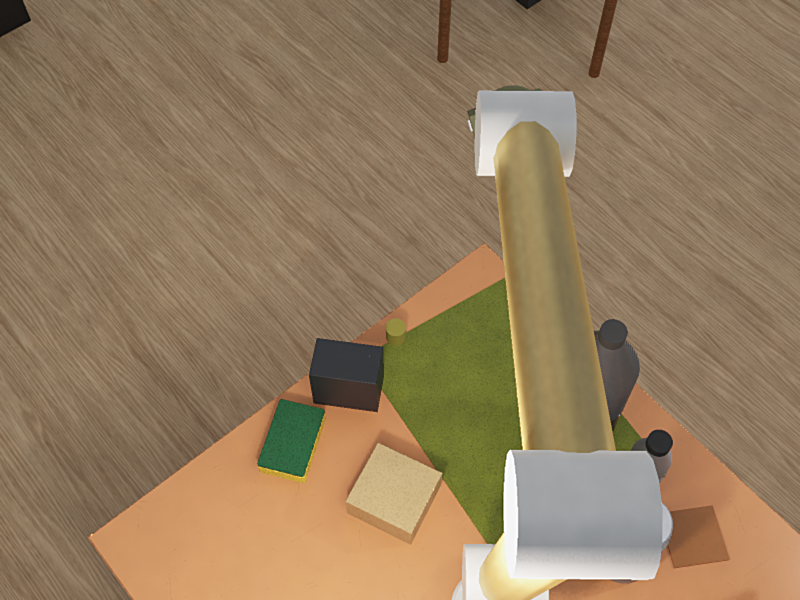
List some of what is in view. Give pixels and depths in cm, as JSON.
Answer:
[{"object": "cylinder", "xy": [395, 331], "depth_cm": 143.3}, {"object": "sponge", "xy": [291, 441], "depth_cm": 135.0}]

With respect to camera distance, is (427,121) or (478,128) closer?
(478,128)

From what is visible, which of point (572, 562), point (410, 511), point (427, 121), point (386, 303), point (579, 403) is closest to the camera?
point (572, 562)

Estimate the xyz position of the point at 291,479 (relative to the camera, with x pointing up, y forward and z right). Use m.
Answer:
(-0.238, 1.348, -0.144)

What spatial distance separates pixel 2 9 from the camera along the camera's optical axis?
2.543 meters

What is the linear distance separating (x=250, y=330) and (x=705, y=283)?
3.265 ft

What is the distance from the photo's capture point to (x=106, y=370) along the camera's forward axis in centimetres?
211.8

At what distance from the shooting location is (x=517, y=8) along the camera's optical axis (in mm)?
2654

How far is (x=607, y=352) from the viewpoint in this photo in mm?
1123

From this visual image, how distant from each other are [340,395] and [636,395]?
0.412 metres

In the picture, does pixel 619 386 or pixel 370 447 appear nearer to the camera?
pixel 619 386

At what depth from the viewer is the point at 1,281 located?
2.228m

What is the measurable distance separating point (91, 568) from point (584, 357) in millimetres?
1459

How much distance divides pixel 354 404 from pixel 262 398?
2.407 ft

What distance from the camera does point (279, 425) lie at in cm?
136.1

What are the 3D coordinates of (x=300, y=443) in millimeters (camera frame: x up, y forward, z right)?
(-190, 1348, -132)

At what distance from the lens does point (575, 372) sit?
70.4 centimetres

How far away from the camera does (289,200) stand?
2.340 m
